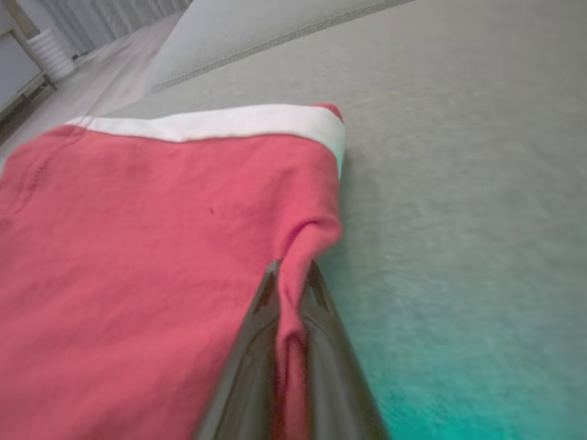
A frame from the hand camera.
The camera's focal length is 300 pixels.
From the camera, how far is the surface at (565,311), in millimeters? Answer: 85 mm
Let me know whether the surface at (416,264) is farther from the camera than 40 mm. (Y/N) Answer: Y
Okay, the surface at (83,22) versus the surface at (49,187): which one's closer to the camera? Answer: the surface at (49,187)
The surface at (538,65) further away than the surface at (136,59)? (Y/N) Answer: N
I want to know how far the surface at (416,264) is from the surface at (49,187). Give it in millimeters. Answer: 156 mm
